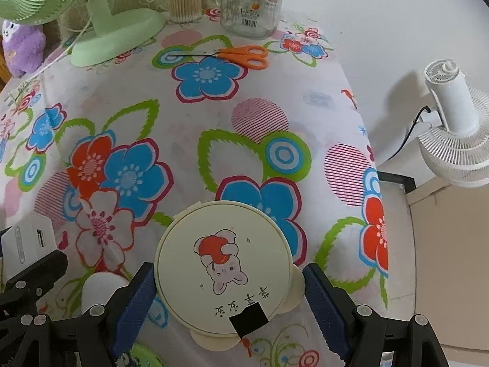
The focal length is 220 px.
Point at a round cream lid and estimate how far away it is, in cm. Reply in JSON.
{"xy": [223, 257], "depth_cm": 11.1}
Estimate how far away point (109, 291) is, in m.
0.132
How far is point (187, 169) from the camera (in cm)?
17.7
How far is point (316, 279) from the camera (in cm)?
9.6
